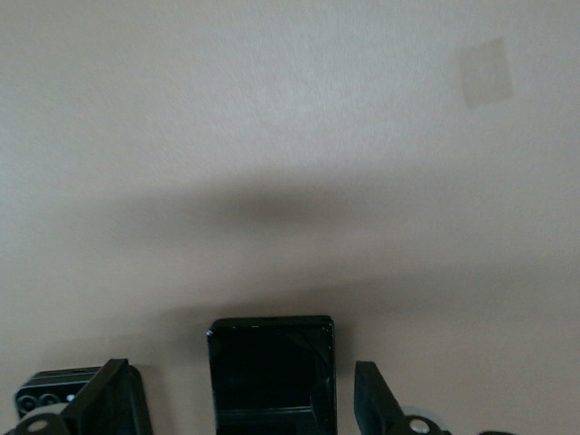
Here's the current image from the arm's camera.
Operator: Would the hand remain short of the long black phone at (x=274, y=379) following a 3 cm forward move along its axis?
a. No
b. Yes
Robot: b.
